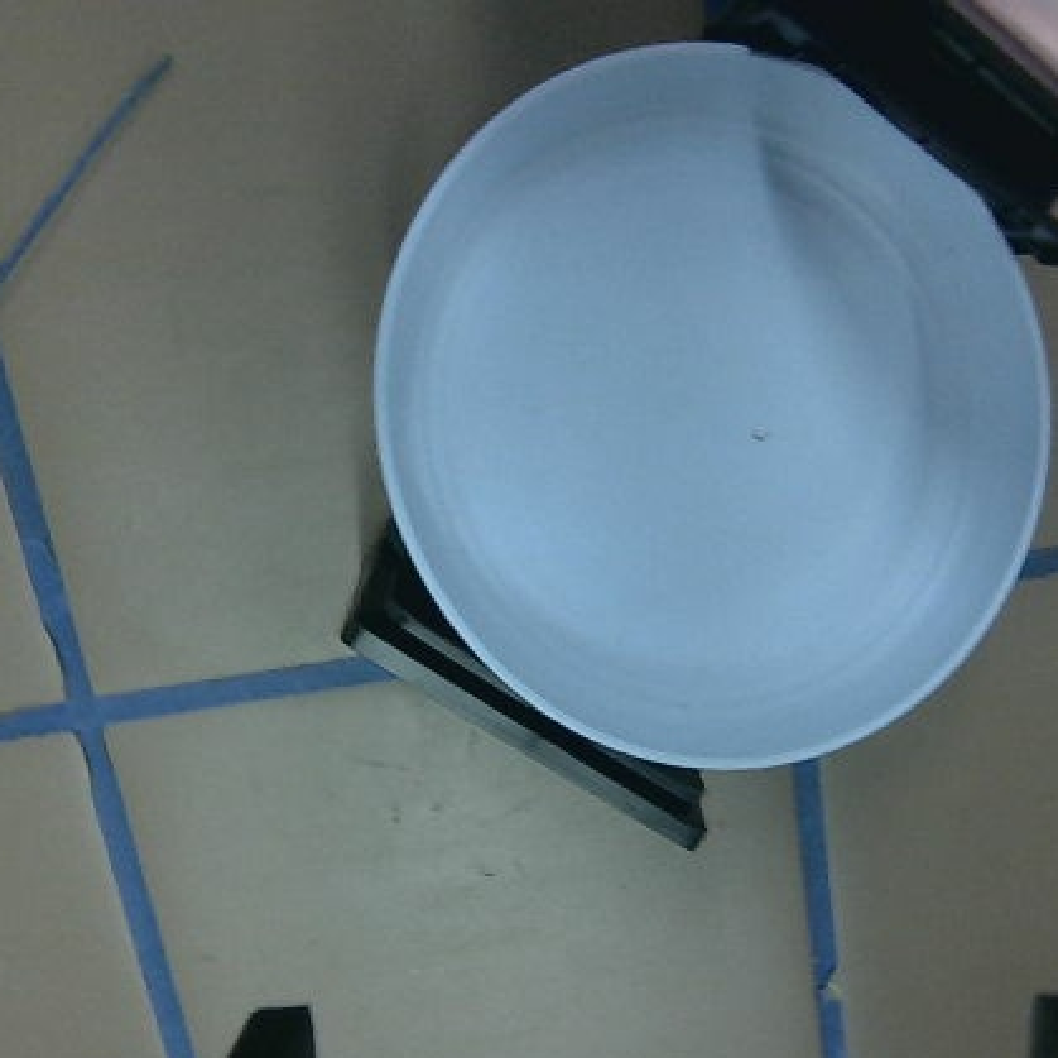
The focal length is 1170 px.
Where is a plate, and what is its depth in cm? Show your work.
Pixel: (713, 380)
Edge pixels: (435, 190), (981, 634)
Apparent span = √((981 - 435)² + (634 - 190)²) = 704 px
Actual span ≈ 20.2 cm
Distance from the camera = focal length × actual span / apparent span = 1170 × 20.2 / 704 = 33.6 cm
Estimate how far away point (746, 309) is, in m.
0.353
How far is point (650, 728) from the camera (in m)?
0.340
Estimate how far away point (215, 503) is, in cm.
37.7
